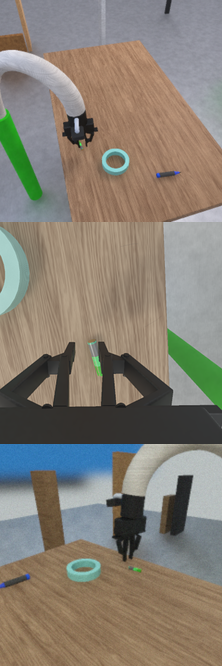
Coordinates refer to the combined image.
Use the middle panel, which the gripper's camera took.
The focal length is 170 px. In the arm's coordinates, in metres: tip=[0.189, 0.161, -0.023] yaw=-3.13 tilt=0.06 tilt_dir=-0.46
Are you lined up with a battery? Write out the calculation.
Battery: at (95, 355)
Going straight down, the gripper lands at: (88, 335)
Error right in the picture ≈ 0.009 m
Error up in the picture ≈ -0.020 m
Picture right, in the arm's axes = (cos(yaw), sin(yaw)) = (cos(-3.13), sin(-3.13)) = (-1.000, -0.012)
Picture up, in the arm's axes = (-sin(yaw), cos(yaw)) = (0.012, -1.000)
Move = error right × picture right + error up × picture up = 0.009 × (-1.000, -0.012) + (-0.020) × (0.012, -1.000) = (-0.009, 0.020) m
New position = tip + move = (0.189, 0.161) + (-0.009, 0.020) = (0.180, 0.181) m
Length of the move = √((-0.009)² + 0.020²) = 0.022 m
Lined up (within 0.02 m)? 0.022 ≥ 0.02, so no
